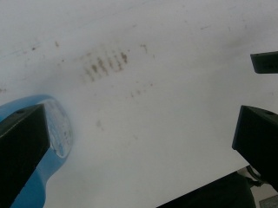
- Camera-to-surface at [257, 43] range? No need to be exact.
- 31 cm
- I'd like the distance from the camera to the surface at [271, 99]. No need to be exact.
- 33 cm
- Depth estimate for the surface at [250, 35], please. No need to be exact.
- 31 cm
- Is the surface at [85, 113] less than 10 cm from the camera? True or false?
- False
